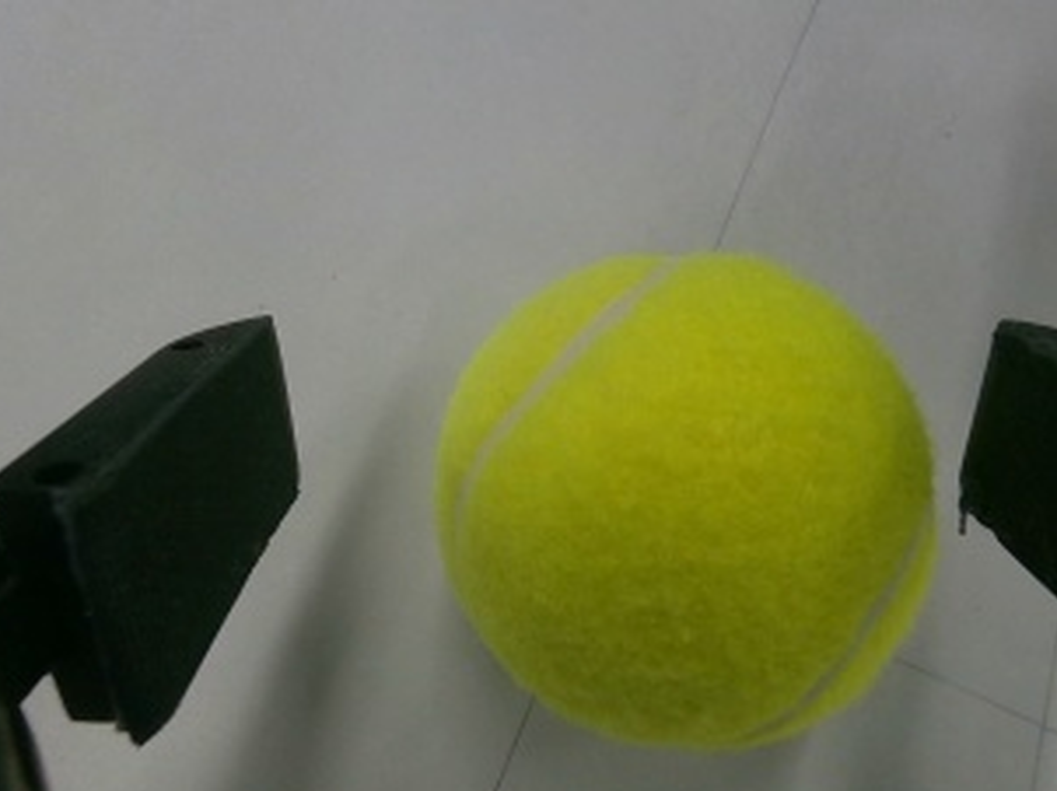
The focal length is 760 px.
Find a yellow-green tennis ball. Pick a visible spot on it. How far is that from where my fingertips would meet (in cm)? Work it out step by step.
Where the fingertips would meet: pixel (614, 387), depth ≈ 10.8 cm
Yellow-green tennis ball: pixel (687, 456), depth ≈ 7.6 cm
Ahead = object depth - fingertip depth = 7.6 - 10.8 = -3.2 cm
Right of the fingertips ≈ 0.6 cm
Down from the fingertips ≈ 0.8 cm
Distance = sqrt(ahead^2 + right^2 + down^2) = sqrt((-3.2)^2 + 0.6^2 + 0.8^2) = 3.4 cm
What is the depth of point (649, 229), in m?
0.160
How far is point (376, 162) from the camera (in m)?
0.151
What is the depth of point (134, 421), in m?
0.068
